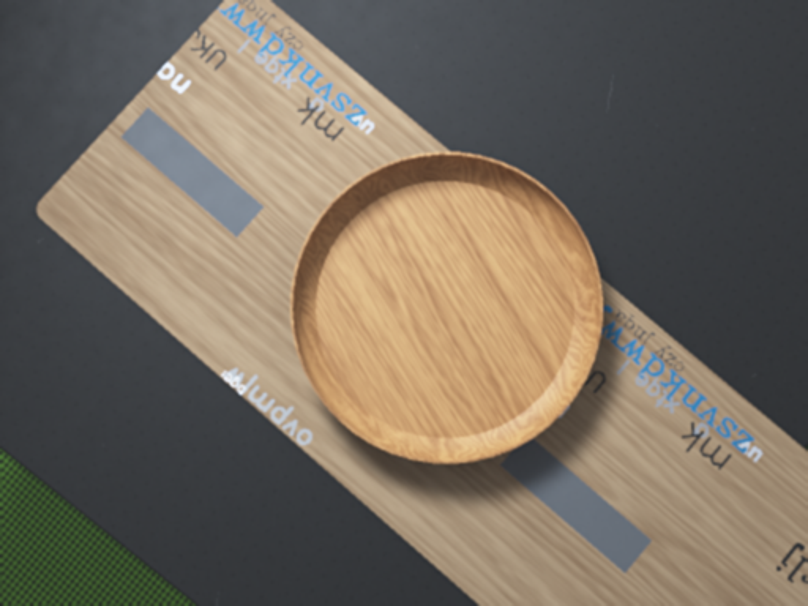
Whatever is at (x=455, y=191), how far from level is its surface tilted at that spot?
0 degrees
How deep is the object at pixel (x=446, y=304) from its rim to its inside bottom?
1.9 centimeters
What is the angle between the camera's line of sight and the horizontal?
84 degrees
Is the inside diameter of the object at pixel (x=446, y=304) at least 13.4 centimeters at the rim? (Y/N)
Y
